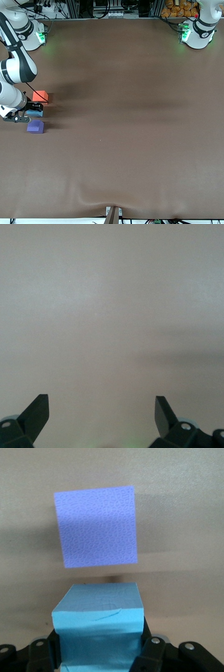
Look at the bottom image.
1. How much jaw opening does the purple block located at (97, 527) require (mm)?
Maybe 58 millimeters.
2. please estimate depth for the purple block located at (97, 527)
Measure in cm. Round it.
The purple block located at (97, 527) sits about 13 centimeters away.
